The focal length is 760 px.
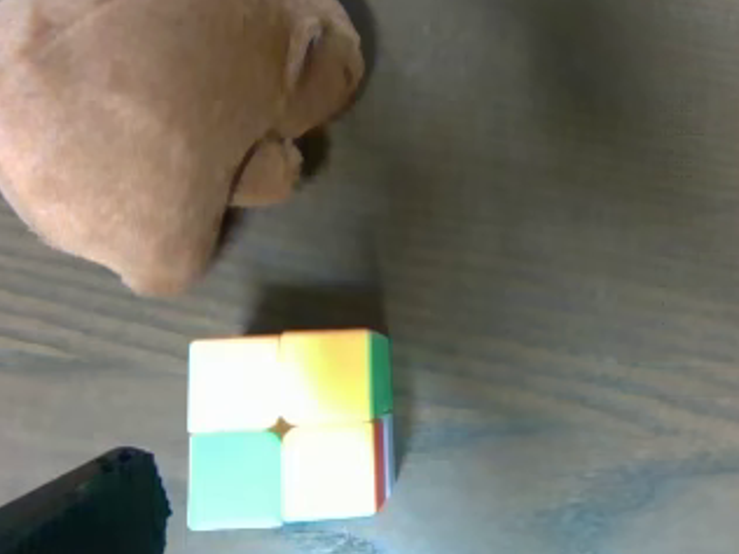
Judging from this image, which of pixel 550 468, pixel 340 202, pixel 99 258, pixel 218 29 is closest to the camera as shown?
pixel 218 29

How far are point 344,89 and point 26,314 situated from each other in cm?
13.1

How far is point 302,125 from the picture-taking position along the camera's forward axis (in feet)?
0.79

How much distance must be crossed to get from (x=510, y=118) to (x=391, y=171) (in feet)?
0.15

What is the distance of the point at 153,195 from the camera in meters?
0.21

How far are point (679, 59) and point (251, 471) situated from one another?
0.20m

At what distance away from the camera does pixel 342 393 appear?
0.21 meters

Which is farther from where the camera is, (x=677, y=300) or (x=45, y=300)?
(x=45, y=300)

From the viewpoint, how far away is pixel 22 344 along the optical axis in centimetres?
27.9

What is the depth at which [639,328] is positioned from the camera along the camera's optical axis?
252 mm

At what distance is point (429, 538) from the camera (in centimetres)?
25.3

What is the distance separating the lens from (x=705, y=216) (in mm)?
253

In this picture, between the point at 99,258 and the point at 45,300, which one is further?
the point at 45,300

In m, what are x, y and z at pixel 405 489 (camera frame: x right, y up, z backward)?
(0.013, -0.069, -0.256)

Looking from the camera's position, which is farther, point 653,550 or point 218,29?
point 653,550

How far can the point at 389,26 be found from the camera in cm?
27.6

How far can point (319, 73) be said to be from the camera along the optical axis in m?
0.23

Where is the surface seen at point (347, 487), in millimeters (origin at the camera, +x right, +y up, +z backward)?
(-5, -55, -207)

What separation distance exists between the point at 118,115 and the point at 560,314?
148 millimetres

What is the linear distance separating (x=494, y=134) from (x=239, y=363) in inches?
4.67

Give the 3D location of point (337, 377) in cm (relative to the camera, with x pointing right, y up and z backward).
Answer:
(-0.7, -2.7, -21.2)

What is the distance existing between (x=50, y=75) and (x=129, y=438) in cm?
12.4

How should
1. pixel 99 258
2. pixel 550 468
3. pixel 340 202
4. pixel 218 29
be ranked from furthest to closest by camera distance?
1. pixel 340 202
2. pixel 550 468
3. pixel 99 258
4. pixel 218 29
